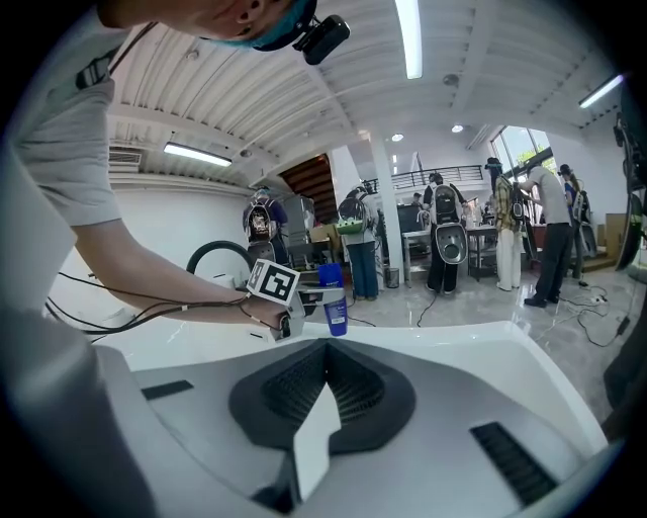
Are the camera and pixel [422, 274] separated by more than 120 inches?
no
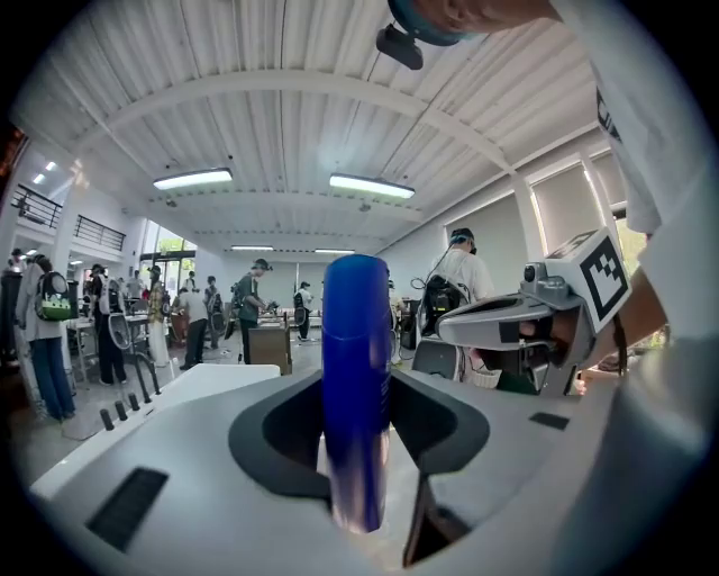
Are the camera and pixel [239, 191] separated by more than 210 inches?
no
